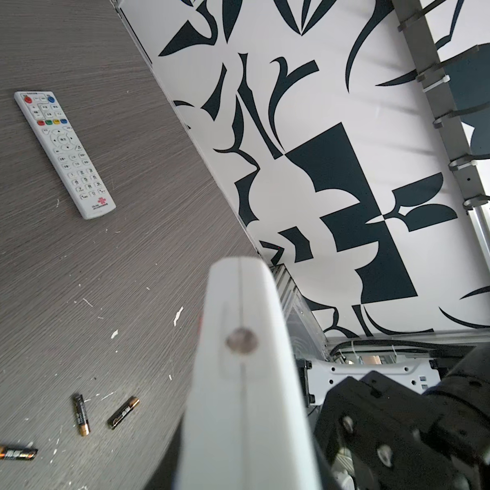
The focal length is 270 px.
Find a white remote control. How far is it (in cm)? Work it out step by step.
Position in the image: (40, 108)
Edges: (50, 159), (80, 142)
Apparent size = √((80 - 50)² + (159 - 142)²) = 34 px
Actual size ≈ 4.8 cm
Distance from the camera = focal length × actual size / apparent size = 270 × 4.8 / 34 = 38.1 cm
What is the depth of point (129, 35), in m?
0.575
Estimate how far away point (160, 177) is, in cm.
53.6
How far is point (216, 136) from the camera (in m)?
0.679
